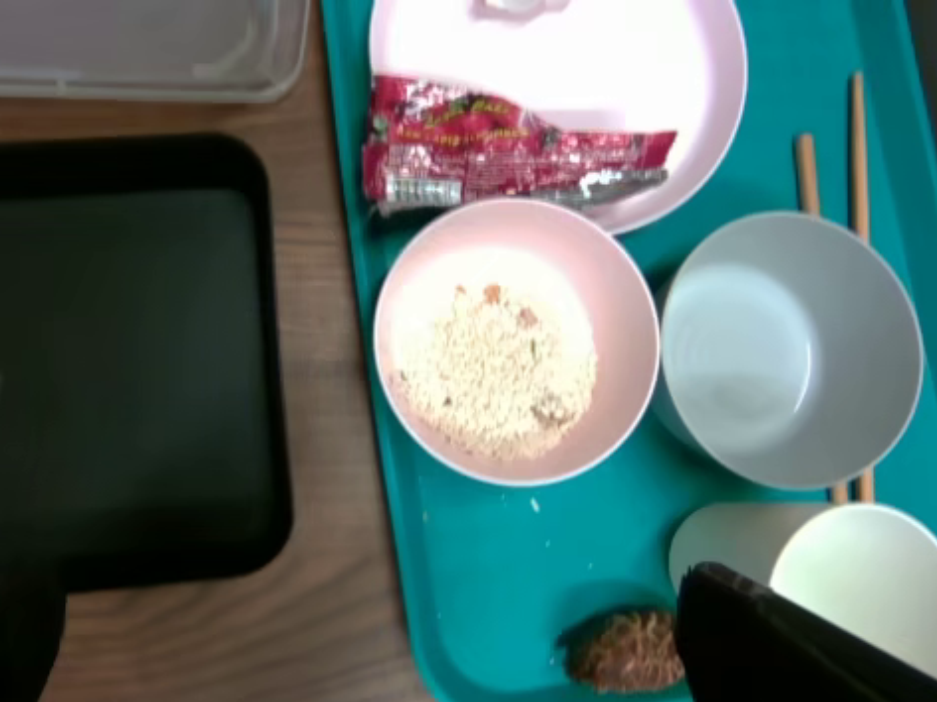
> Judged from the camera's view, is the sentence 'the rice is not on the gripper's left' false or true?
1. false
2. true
2
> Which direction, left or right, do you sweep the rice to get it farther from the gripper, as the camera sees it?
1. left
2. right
2
